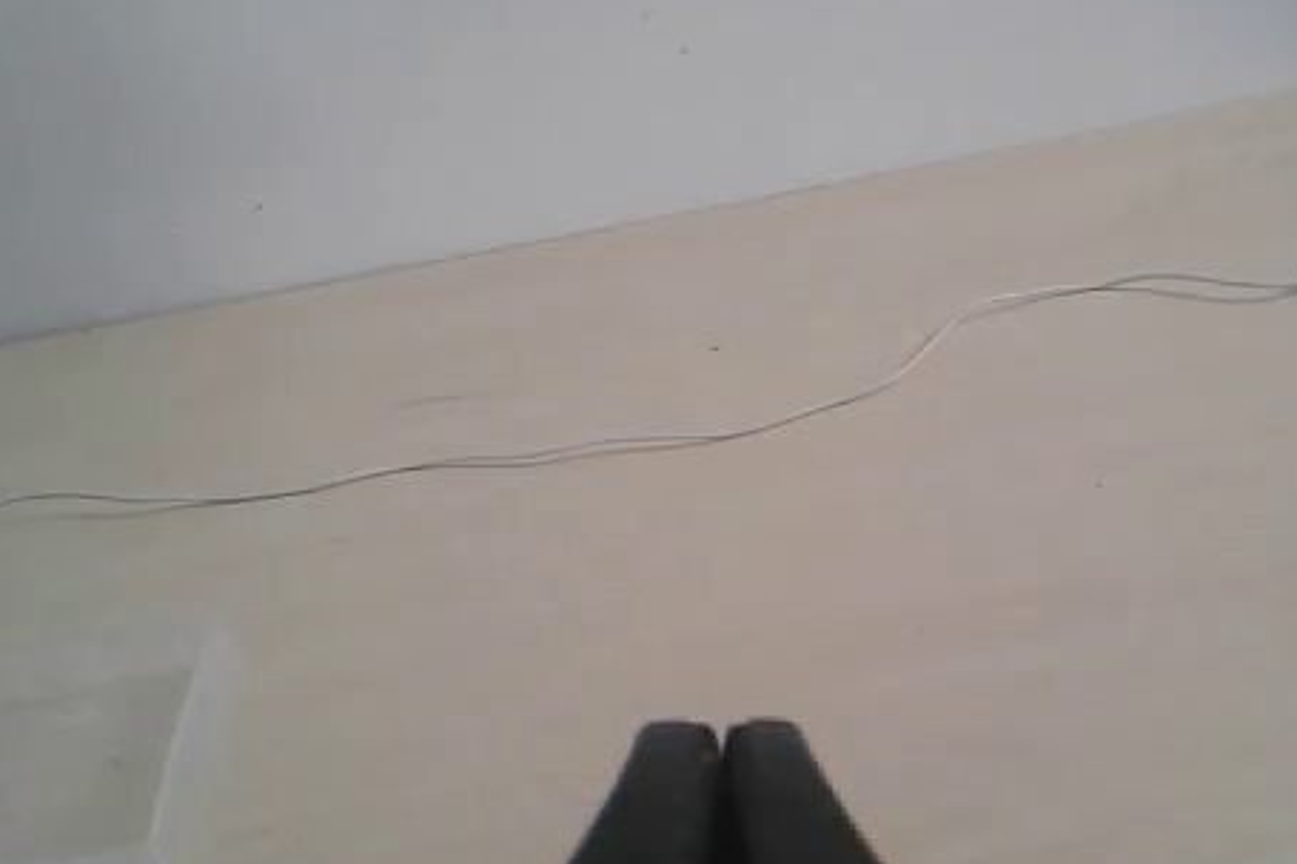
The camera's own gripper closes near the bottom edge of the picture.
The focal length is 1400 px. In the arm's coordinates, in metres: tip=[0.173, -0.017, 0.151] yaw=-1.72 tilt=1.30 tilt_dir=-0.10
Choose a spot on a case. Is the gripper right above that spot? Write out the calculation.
Case: pixel (4, 785)
Going straight down, the gripper lands: below the image
Gap right in the image ≈ -0.235 m
Gap up in the image ≈ 0.192 m
Image right, in the arm's axes = (cos(yaw), sin(yaw)) = (cos(-1.72), sin(-1.72)) = (-0.149, -0.989)
Image up, in the arm's axes = (-sin(yaw), cos(yaw)) = (0.989, -0.149)
Move = gap right × image right + gap up × image up = -0.235 × (-0.149, -0.989) + 0.192 × (0.989, -0.149) = (0.225, 0.204) m
Target = tip + move = (0.173, -0.017) + (0.225, 0.204) = (0.398, 0.187) m
Distance to move = √(0.225² + 0.204²) = 0.304 m
Lined up (within 0.02 m)? 0.304 ≥ 0.02, so no
